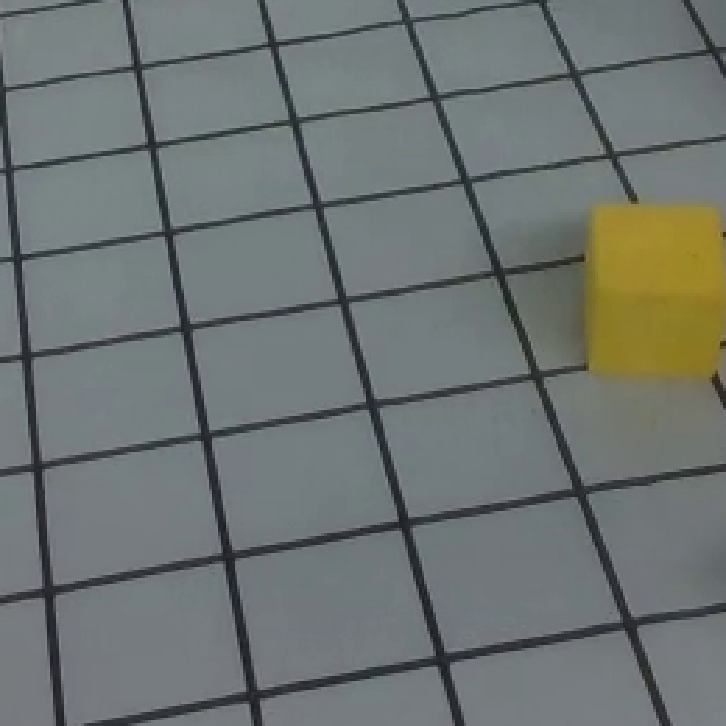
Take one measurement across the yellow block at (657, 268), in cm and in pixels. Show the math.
True size ~ 5.1 cm
Edges: (657, 205), (657, 375)
Apparent size = 375 - 205 = 170 px
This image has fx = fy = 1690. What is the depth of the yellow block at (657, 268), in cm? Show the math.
Depth = focal length * true size / apparent size = 1690 * 5.1 / 170 = 50.7 cm
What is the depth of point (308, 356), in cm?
52.7
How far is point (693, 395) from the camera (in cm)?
50.6
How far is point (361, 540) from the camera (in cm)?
47.8
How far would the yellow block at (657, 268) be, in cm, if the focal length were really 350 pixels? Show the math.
Depth = focal length * true size / apparent size = 350 * 5.1 / 170 = 10.5 cm
